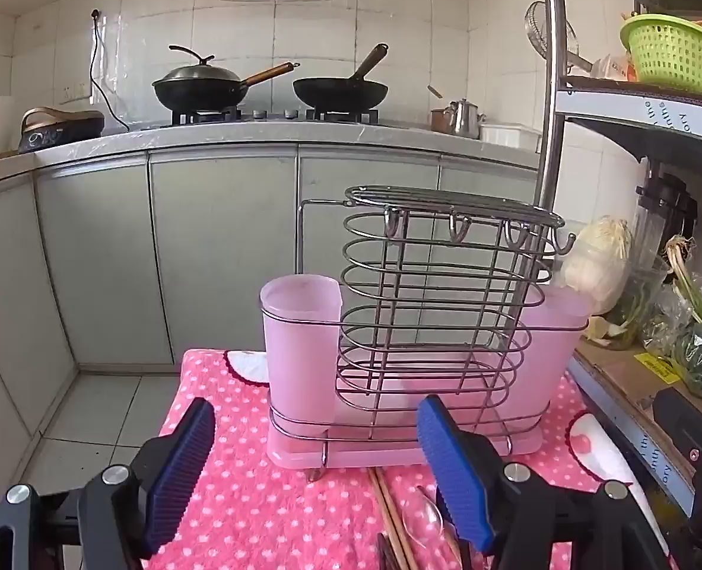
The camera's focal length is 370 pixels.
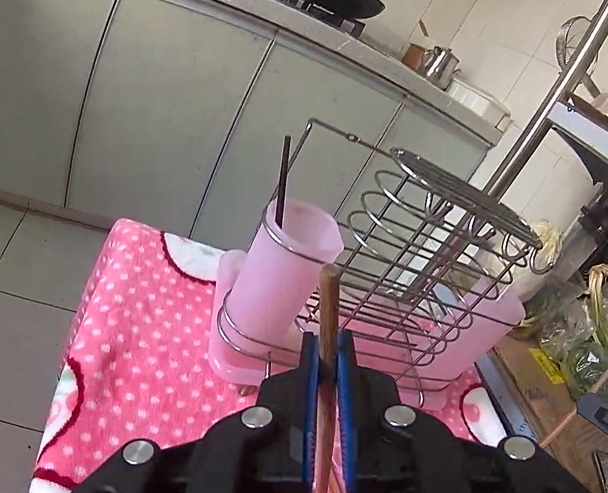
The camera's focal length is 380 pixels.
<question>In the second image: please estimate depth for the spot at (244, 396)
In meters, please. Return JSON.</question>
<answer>{"estimate_m": 0.329}</answer>
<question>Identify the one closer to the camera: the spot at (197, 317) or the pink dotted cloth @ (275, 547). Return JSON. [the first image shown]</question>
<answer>{"estimate": "pink dotted cloth @ (275, 547)"}</answer>
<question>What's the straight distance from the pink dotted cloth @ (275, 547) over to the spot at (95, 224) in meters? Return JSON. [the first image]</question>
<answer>{"estimate_m": 0.961}</answer>
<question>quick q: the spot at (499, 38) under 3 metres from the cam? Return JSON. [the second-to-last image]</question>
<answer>{"estimate": true}</answer>
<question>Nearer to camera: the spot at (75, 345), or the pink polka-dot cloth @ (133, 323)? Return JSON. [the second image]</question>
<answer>{"estimate": "spot at (75, 345)"}</answer>
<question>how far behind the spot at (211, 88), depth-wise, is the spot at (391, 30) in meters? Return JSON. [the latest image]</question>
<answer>{"estimate_m": 0.494}</answer>
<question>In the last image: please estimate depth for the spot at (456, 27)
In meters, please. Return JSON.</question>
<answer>{"estimate_m": 1.376}</answer>
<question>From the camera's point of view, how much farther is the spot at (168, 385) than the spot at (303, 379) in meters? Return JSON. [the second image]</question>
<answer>{"estimate_m": 0.203}</answer>
